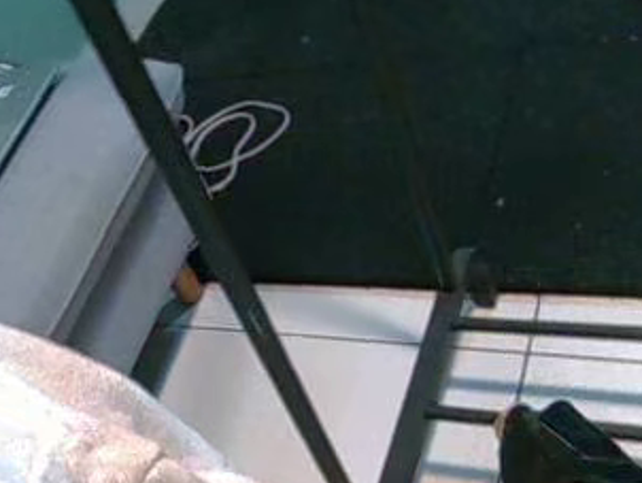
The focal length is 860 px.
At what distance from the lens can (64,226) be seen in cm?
83.2

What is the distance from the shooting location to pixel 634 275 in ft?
3.305

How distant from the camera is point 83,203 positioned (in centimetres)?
85.2

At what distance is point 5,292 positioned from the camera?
78.4 centimetres

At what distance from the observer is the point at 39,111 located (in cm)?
94.6

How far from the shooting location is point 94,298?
861mm

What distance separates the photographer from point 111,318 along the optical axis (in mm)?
888

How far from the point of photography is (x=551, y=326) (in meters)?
0.989
